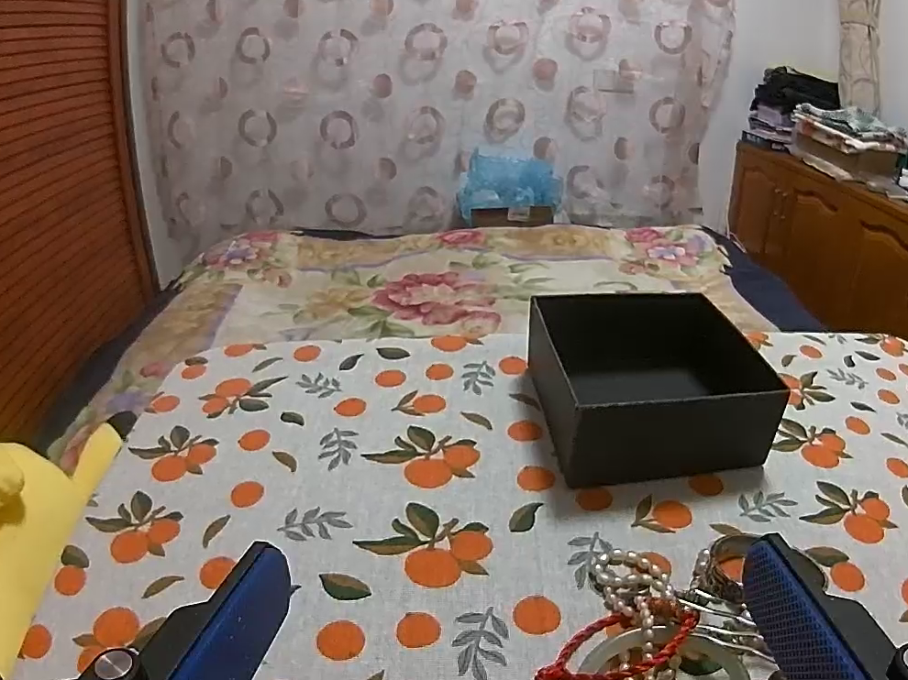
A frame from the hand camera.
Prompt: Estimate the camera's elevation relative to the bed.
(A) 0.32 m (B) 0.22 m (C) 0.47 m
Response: B

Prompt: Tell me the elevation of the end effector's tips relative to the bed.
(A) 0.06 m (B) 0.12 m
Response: B

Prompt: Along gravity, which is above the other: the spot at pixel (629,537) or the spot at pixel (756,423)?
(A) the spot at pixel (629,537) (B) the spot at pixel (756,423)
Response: B

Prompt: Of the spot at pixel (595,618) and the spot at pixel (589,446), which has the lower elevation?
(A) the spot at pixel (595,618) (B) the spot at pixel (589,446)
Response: A

